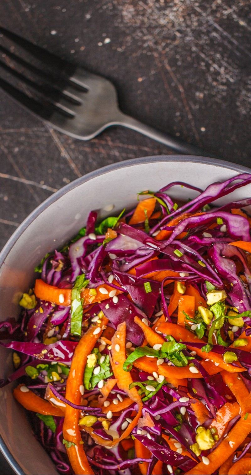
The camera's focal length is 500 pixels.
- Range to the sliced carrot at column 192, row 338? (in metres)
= 0.189
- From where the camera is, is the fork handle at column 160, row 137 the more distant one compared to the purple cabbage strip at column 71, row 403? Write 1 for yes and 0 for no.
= 1
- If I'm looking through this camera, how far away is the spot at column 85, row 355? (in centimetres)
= 19.5
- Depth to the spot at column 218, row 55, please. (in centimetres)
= 24.5
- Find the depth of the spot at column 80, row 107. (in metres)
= 0.245
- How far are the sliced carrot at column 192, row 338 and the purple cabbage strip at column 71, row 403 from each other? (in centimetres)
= 5.3
